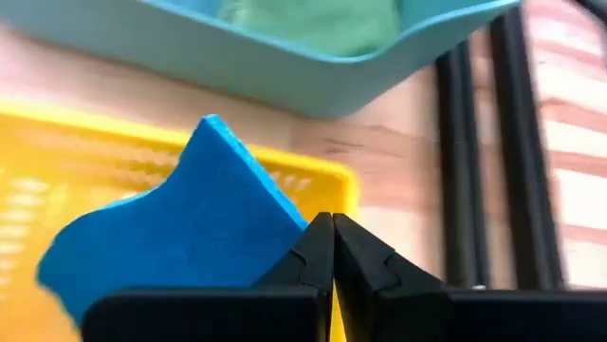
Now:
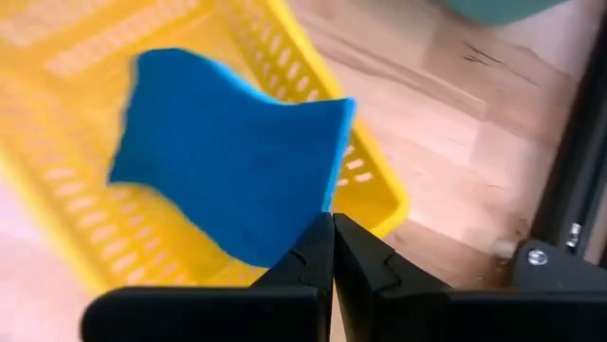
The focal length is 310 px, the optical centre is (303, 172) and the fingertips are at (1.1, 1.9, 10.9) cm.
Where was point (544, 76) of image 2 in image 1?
[406, 146]
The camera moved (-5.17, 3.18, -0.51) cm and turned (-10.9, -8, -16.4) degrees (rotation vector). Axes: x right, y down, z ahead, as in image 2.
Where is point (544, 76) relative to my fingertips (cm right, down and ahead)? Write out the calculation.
In image 1: (406, 146)
Lens distortion: small
With the camera's turn undone = (406, 146) rotated by (10.9, 8, 16.4) degrees = (472, 122)
Parallax in x = 472 − 544 = -72 px
Pixels from centre = 472 − 303 = 169 px
Depth = (focal length × move right − pixels from centre × move ahead) ÷ parallax = (310 × (-5.17) − 169 × (-0.51)) ÷ (-72) = (-1602.7 − (-86.19)) ÷ (-72) = -1516.51 ÷ (-72) = 21.1 cm
Right of the camera ≈ 16.6 cm
Down from the camera ≈ -6.6 cm
Offset = (right, down, depth) − fingertips = (16.6, -6.6, 21.1) − (1.1, 1.9, 10.9) = (15.5, -8.5, 10.2) cm
Between the fingers? no
